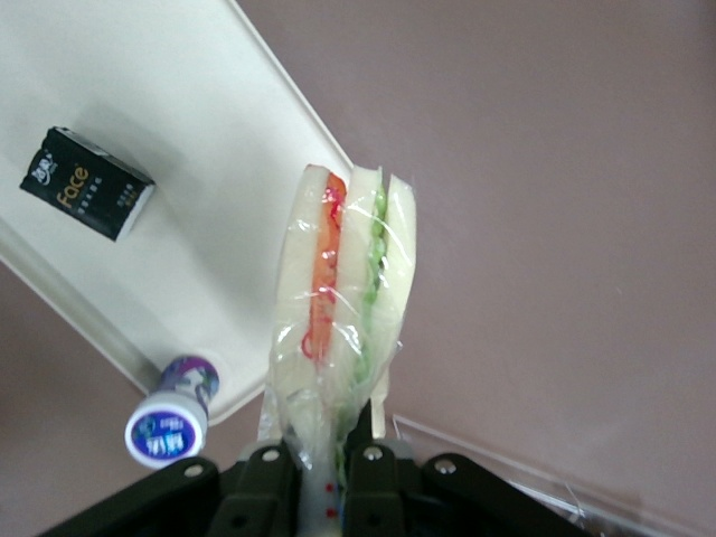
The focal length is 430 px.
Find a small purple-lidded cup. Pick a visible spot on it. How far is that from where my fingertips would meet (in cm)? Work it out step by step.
Where the fingertips would meet: pixel (335, 417), depth: about 15.5 cm
Small purple-lidded cup: pixel (169, 420), depth: about 31.1 cm
Ahead = object depth - fingertip depth = 31.1 - 15.5 = 15.6 cm
Right of the fingertips: about -13.1 cm
Down from the fingertips: about 5.6 cm
Total distance = sqrt(ahead^2 + right^2 + down^2) = sqrt(15.6^2 + (-13.1)^2 + 5.6^2) = 21.1 cm
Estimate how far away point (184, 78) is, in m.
0.329
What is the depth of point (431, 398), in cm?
43.5
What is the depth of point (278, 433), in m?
0.123
